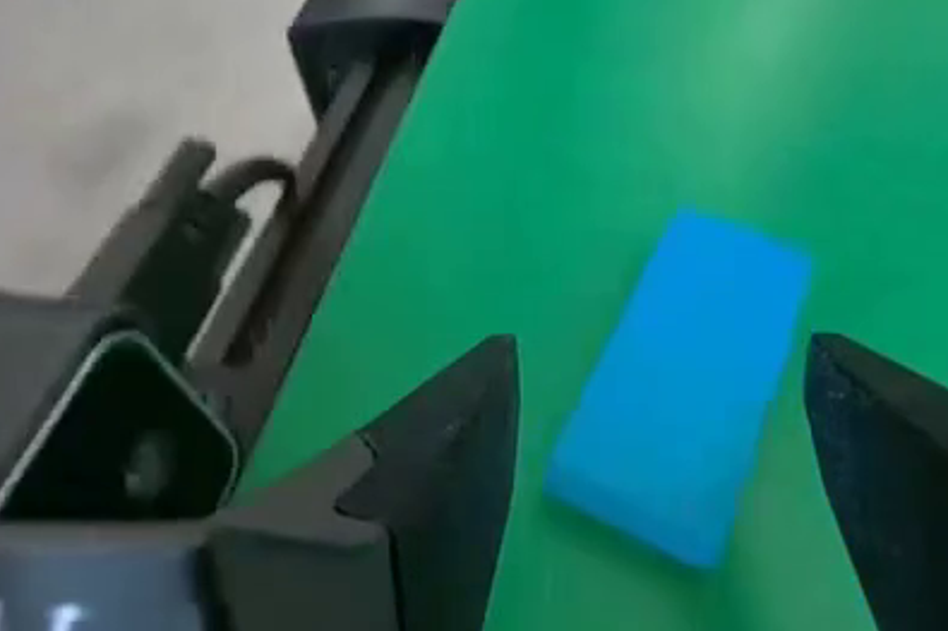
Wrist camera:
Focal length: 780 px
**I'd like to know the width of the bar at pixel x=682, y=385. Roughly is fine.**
roughly 3 cm

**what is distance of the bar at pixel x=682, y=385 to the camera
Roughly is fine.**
roughly 13 cm

